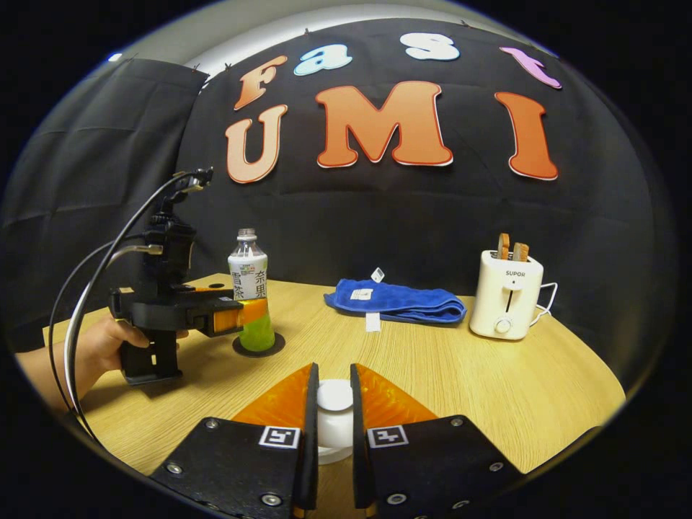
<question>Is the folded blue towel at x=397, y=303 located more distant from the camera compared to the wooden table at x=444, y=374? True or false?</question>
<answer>True</answer>
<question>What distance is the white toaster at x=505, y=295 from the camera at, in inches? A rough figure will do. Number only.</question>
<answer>12</answer>
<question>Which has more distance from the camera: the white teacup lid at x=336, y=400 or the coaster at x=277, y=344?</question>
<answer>coaster</answer>
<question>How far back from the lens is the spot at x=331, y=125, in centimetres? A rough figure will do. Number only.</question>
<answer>57</answer>
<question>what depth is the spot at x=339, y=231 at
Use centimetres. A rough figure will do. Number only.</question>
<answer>64</answer>
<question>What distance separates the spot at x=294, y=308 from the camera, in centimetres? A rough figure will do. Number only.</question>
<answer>53</answer>
